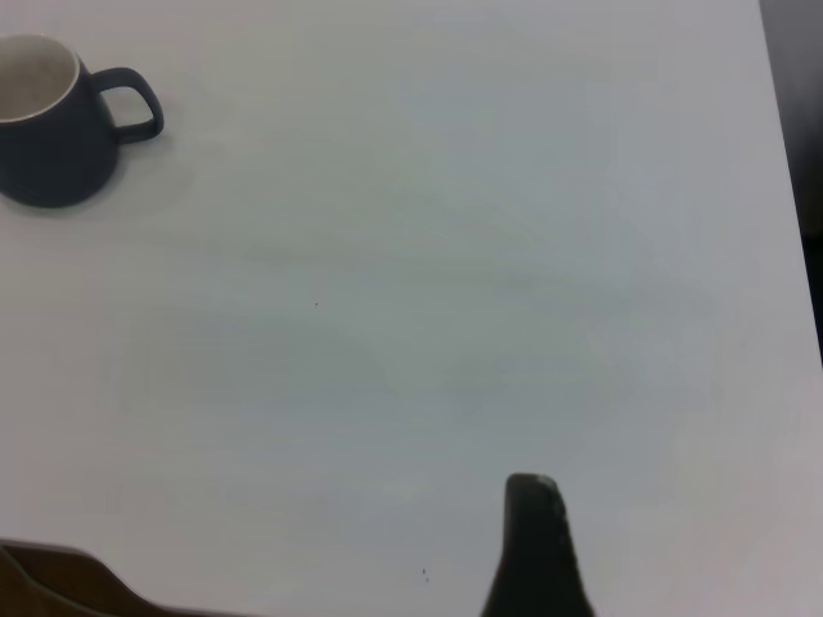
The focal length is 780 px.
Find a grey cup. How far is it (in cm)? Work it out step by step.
Pixel: (45, 143)
Edges: (82, 61), (82, 201)
Apparent size = 201 − 61 = 140 px
Actual size ≈ 9.8 cm
Distance from the camera = focal length × actual size ÷ apparent size = 780 × 9.8 ÷ 140 = 54.6 cm
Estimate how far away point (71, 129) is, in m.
0.502
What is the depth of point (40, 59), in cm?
52.5
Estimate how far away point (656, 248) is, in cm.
56.0
